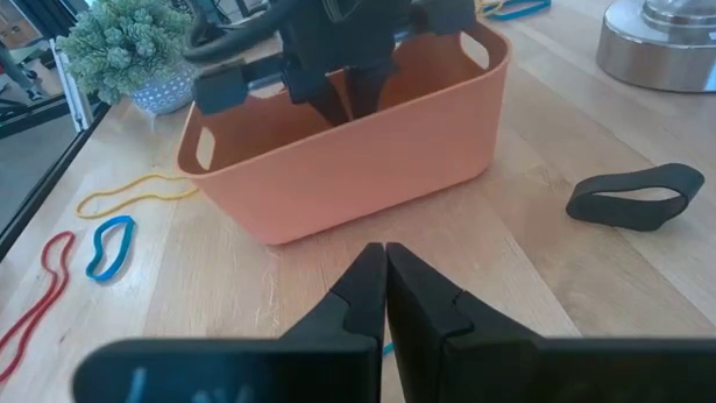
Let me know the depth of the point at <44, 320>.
Close to 27.3 centimeters.
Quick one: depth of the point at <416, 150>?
I'd say 22.2 centimeters.
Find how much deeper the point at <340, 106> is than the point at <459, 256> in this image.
Around 4.0 centimeters, I think.
